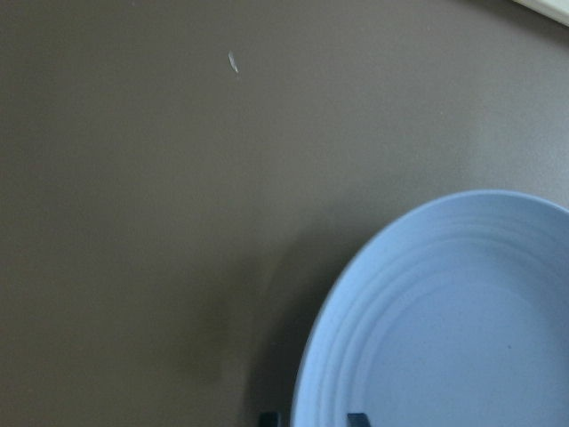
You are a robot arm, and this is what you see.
Distance of the spot at [466, 117] from the lens? Tell me briefly.
Close to 25.1 centimetres.
Distance of the spot at [85, 246] from the lens? Tell me briefly.
Close to 18.3 centimetres.
Distance of the spot at [218, 119] from the lens? Tell me briefly.
Close to 20.9 centimetres.
Distance of the spot at [440, 113] from the lens? Tell me briefly.
Close to 24.6 centimetres.
